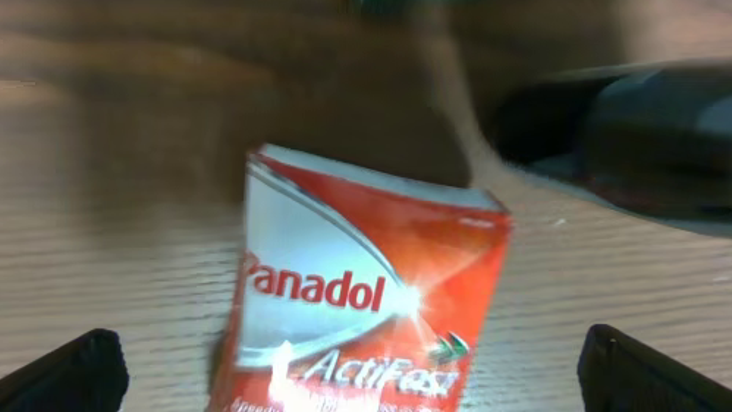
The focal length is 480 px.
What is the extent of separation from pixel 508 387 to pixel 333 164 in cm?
10.4

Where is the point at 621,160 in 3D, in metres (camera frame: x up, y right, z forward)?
(0.009, 0.050, 0.095)

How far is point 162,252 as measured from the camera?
0.147 m

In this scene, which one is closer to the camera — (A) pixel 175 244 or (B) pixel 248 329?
(B) pixel 248 329

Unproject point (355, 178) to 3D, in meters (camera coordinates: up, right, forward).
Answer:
(0.007, -0.003, 0.124)

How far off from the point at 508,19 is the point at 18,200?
0.161 metres

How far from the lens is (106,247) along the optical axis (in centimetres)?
14.5

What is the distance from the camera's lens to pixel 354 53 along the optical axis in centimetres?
14.4

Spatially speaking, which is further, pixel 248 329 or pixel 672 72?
pixel 248 329

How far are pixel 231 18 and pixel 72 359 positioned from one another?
0.102 meters

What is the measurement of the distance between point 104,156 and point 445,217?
102 millimetres

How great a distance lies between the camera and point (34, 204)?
13.9 centimetres

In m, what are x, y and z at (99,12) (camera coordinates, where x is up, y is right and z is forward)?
(0.056, -0.078, 0.132)

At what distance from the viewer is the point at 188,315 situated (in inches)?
6.00

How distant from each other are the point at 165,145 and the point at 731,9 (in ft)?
0.616

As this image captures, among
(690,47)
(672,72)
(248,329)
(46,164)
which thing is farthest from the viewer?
(690,47)

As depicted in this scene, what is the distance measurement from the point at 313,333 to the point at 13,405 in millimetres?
64

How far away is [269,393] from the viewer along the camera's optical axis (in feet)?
0.387

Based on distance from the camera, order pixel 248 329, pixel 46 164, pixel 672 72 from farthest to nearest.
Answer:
1. pixel 46 164
2. pixel 248 329
3. pixel 672 72

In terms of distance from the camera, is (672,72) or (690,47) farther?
(690,47)

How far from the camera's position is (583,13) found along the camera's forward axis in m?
0.152

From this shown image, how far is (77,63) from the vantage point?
0.134 metres

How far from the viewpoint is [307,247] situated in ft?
0.373
